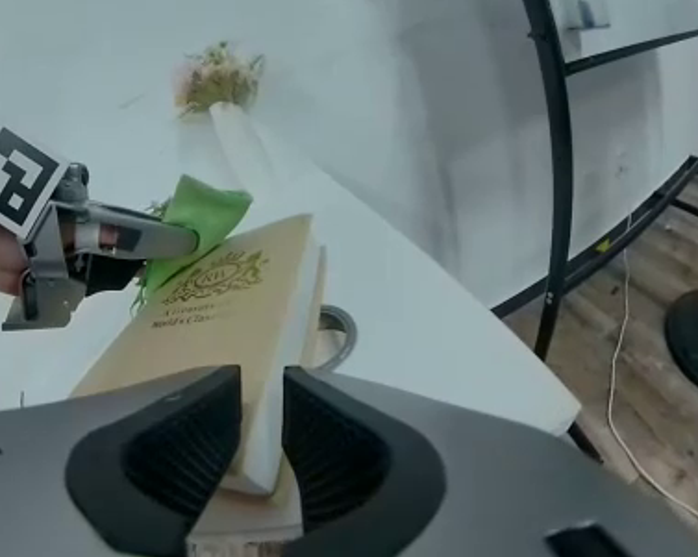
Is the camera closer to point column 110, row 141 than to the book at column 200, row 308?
no

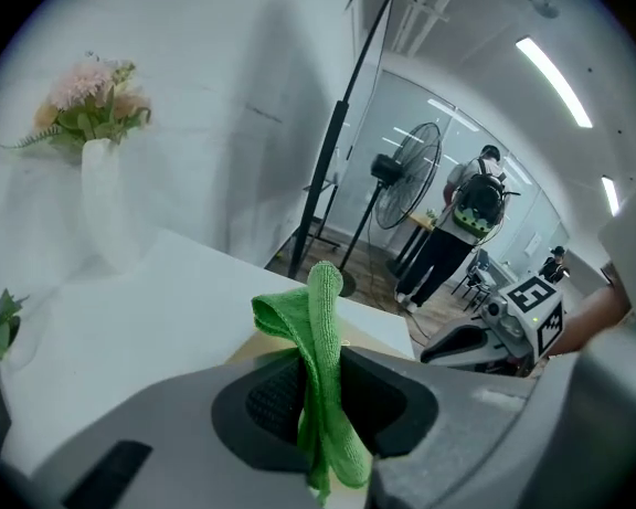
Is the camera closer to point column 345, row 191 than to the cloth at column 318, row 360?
no

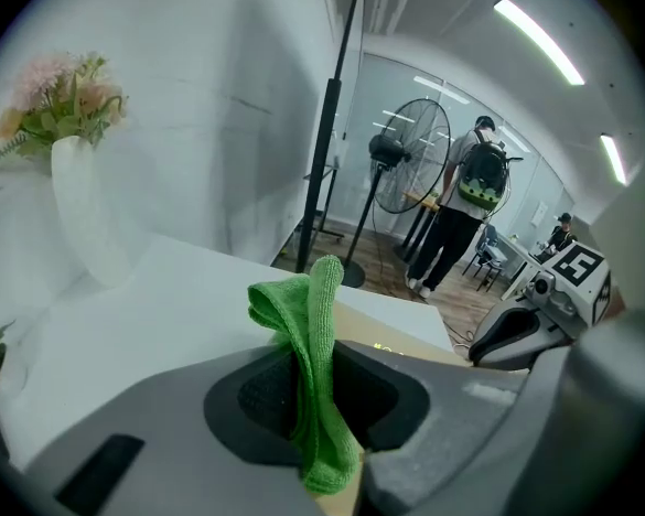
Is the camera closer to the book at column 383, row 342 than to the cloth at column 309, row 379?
no

